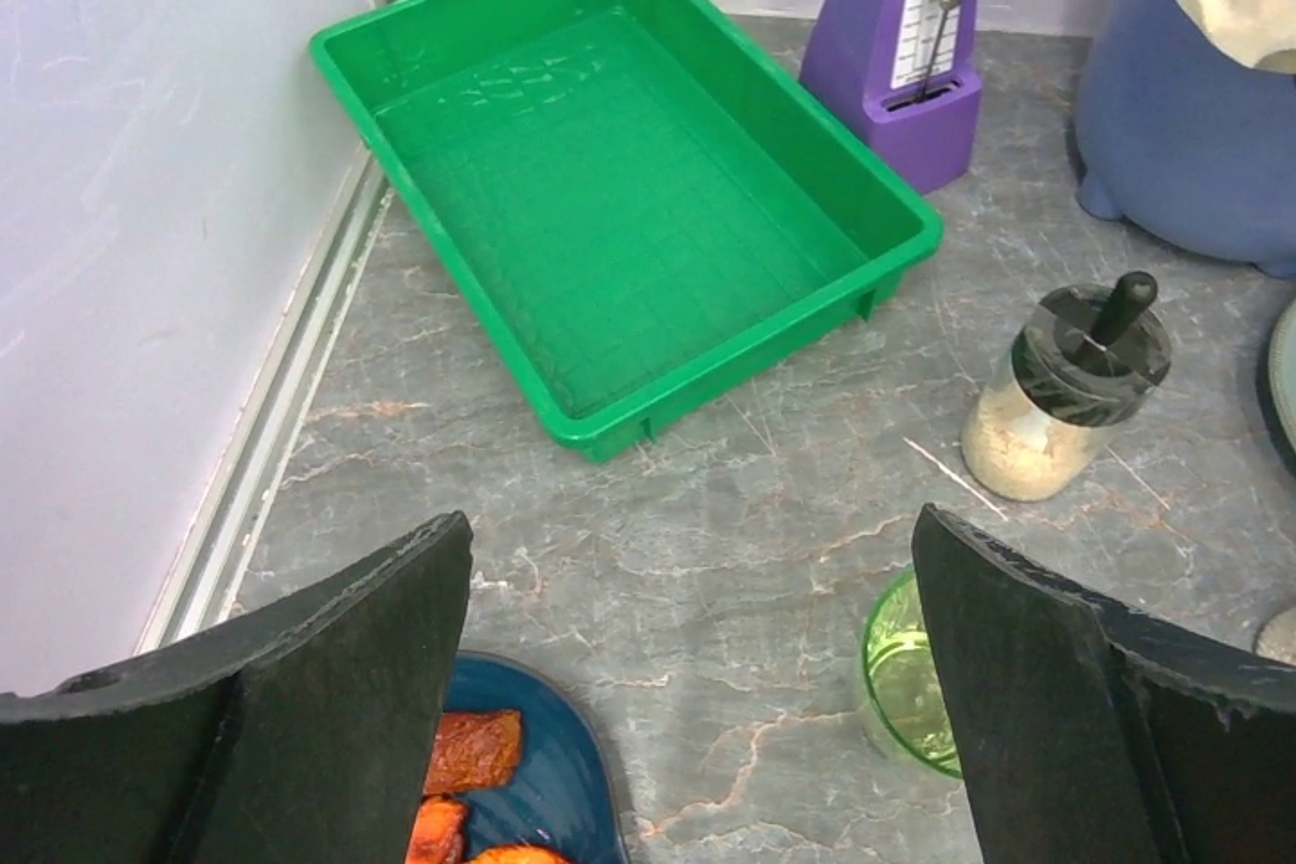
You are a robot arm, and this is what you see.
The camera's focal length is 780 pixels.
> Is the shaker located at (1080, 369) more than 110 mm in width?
Nope.
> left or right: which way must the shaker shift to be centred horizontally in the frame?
left
